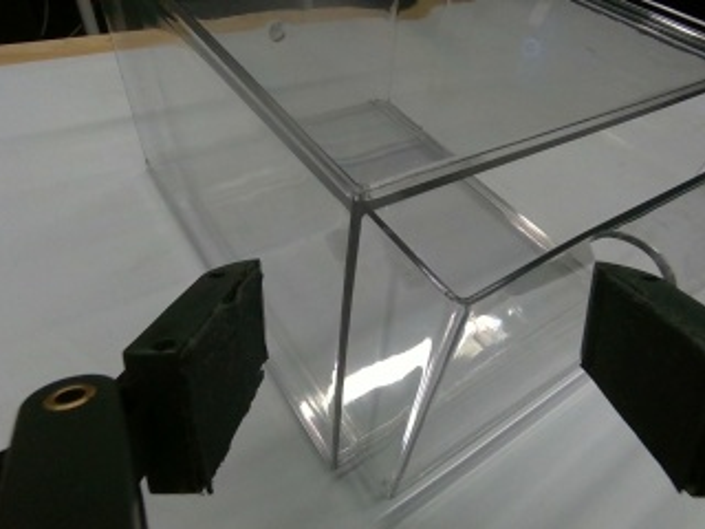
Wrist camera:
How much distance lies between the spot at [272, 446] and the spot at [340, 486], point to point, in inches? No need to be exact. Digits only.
1
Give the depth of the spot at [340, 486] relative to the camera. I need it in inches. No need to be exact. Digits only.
6
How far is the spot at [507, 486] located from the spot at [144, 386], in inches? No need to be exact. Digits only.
5
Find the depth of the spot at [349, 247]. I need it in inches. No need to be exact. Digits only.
3
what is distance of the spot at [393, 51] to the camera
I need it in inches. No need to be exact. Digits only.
12
